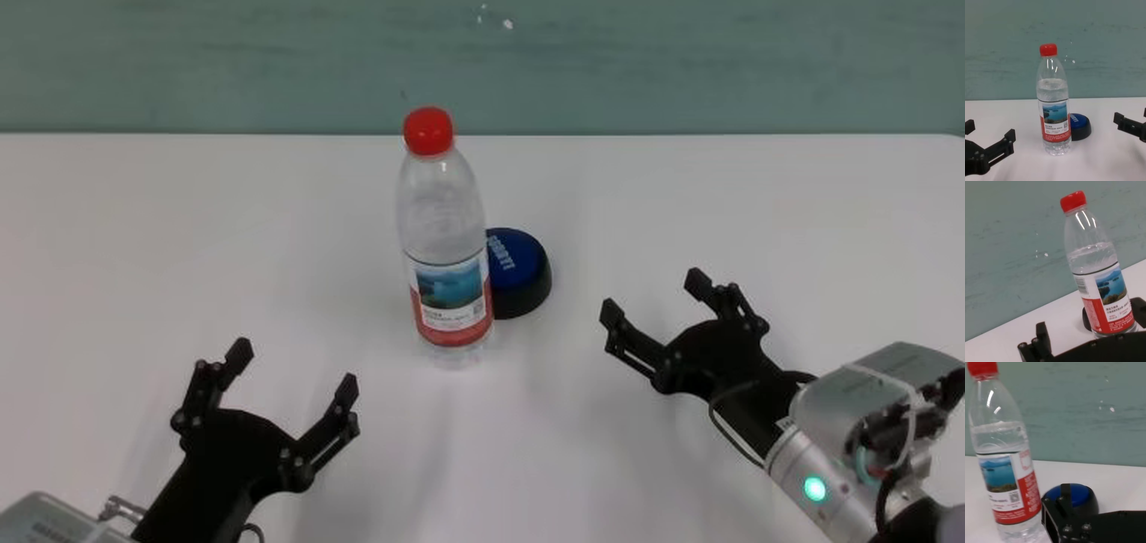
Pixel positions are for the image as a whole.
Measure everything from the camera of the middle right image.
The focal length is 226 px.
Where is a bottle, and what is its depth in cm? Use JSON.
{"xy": [1095, 267], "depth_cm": 28.8}
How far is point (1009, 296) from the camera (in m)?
0.572
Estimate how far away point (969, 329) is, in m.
0.551
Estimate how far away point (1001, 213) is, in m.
0.541
